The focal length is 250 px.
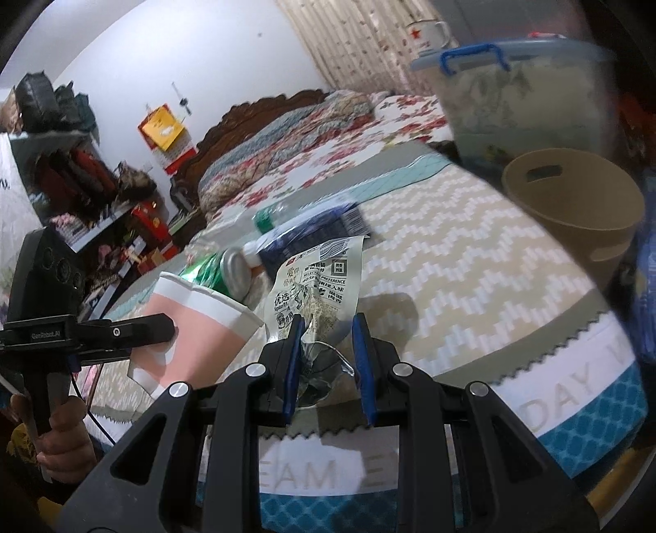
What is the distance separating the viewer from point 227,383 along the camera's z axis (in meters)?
0.07

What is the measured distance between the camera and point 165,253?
1809mm

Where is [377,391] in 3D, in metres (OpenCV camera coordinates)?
(0.015, 0.039, 0.070)

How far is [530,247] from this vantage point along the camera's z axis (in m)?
0.16

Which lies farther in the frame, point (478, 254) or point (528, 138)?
point (528, 138)

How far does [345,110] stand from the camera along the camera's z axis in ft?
4.54

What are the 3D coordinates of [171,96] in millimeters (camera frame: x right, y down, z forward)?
(-1502, -1609, 1685)

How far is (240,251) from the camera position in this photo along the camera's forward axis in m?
0.28

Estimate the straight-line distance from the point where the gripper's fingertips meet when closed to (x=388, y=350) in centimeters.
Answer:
4.4

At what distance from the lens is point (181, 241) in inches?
74.64

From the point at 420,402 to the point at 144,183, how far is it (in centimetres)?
253.4

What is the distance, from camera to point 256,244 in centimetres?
26.9

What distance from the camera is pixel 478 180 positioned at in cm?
25.9

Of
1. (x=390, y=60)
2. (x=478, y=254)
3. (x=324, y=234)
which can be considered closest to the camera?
(x=478, y=254)

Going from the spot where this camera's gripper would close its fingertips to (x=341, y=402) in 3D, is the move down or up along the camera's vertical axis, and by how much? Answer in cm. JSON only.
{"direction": "down", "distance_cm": 5.2}

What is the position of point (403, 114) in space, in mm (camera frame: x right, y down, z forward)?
(403, -802, 1144)

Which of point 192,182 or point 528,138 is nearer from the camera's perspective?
point 528,138

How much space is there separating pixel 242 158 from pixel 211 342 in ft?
6.63

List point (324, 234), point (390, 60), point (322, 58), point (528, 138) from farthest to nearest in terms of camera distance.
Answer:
point (322, 58) > point (390, 60) > point (528, 138) > point (324, 234)

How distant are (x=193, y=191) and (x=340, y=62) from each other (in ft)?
5.83

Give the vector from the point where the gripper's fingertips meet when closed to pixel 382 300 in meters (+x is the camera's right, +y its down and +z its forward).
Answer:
(0.043, -0.007, 0.069)

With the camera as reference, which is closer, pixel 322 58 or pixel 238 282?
pixel 238 282

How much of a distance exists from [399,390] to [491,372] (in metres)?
0.09

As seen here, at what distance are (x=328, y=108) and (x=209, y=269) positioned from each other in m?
1.75

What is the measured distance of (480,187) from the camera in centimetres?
24.8

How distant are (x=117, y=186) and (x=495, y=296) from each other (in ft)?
8.05

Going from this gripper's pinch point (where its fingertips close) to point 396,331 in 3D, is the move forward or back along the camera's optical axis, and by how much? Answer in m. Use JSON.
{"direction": "forward", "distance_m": 0.040}
